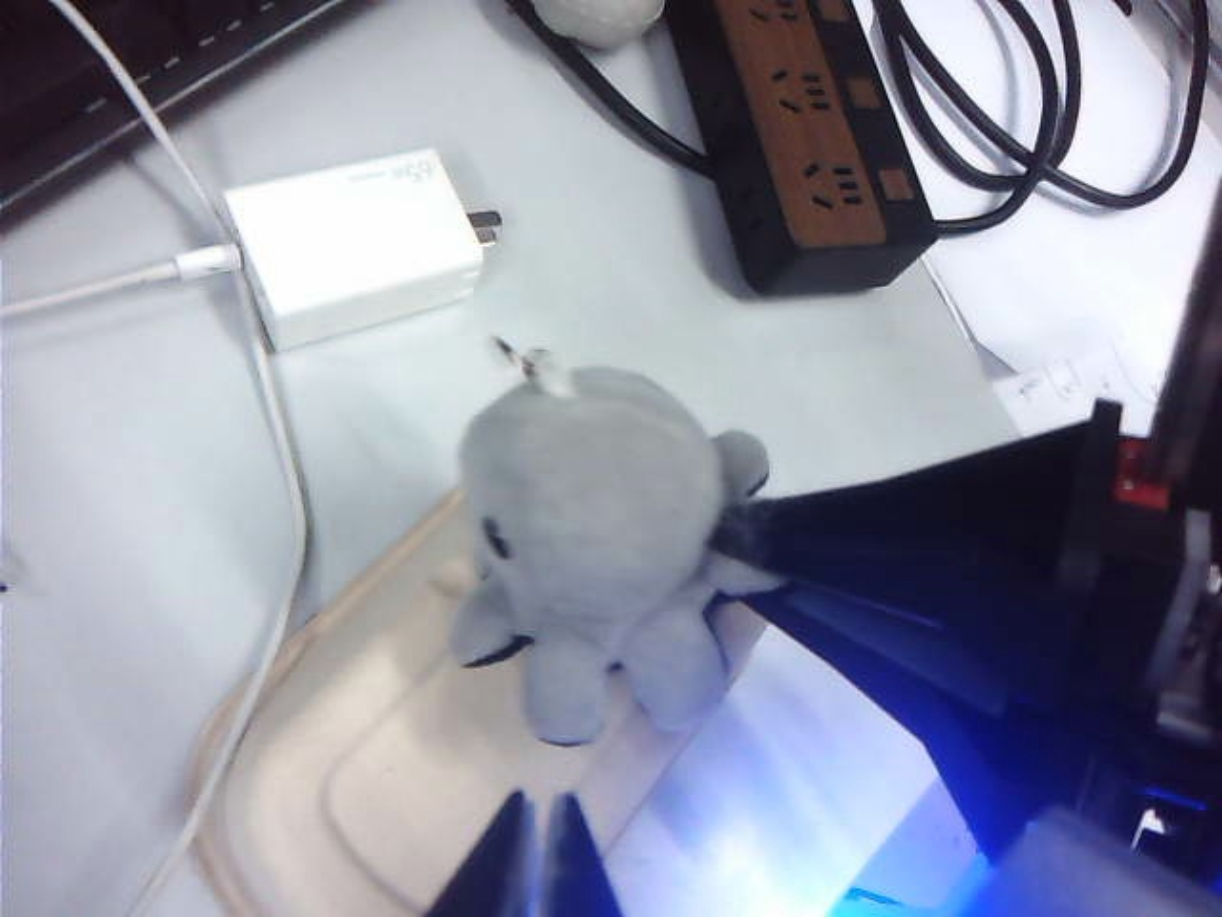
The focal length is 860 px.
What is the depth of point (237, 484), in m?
0.262
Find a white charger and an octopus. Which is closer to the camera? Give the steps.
White charger: at (365, 237), depth ≈ 26.5 cm
Octopus: at (594, 518), depth ≈ 17.4 cm
Comparison: 17.4 < 26.5
Answer: octopus
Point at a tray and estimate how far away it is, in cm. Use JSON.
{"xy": [384, 784], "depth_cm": 24.4}
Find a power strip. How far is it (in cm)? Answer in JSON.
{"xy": [802, 155], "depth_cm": 32.7}
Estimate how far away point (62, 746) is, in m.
0.229
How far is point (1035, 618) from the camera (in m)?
0.146
